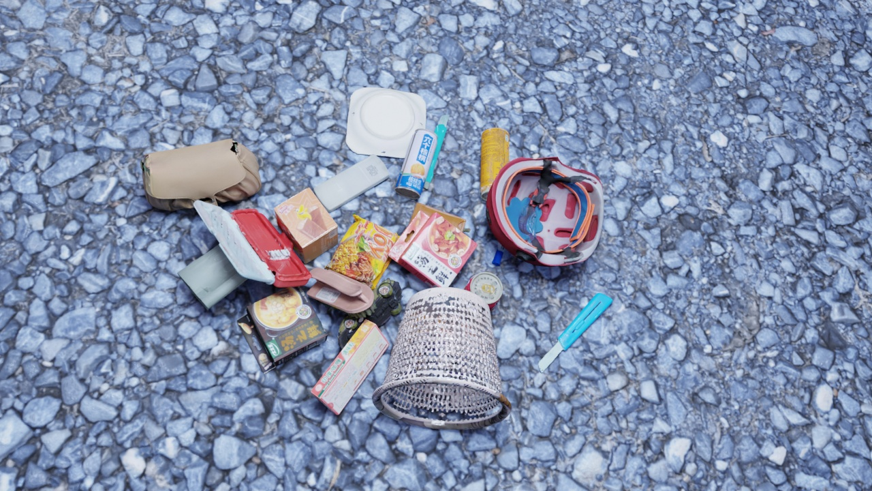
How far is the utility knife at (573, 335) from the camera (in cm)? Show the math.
Edge pixels: (608, 295), (539, 369)
Real span across the view ≈ 19.3 cm
Span in the image = √((608 − 539)² + (369 − 295)²) = 101 px
Focal length ≈ 630 px
Distance from the camera = focal length × real span / span in the image = 630 × 19.3 / 101 = 120.4 cm
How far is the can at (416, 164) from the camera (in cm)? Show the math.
Edge pixels: (428, 130), (406, 196)
Real span across the view ≈ 13.9 cm
Span in the image = √((428 − 406)² + (196 − 130)²) = 70 px
Distance from the camera = focal length × real span / span in the image = 630 × 13.9 / 70 = 125.1 cm
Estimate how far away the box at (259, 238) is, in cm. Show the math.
Edge pixels: (194, 203), (310, 278)
Real span across the view ≈ 24.1 cm
Span in the image = √((310 − 194)² + (278 − 203)²) = 138 px
Distance from the camera = focal length × real span / span in the image = 630 × 24.1 / 138 = 110.0 cm
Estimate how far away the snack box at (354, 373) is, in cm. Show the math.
Edge pixels: (380, 329), (324, 404)
Real span across the view ≈ 16.3 cm
Span in the image = √((380 − 324)² + (404 − 329)²) = 94 px
Distance from the camera = focal length × real span / span in the image = 630 × 16.3 / 94 = 109.2 cm
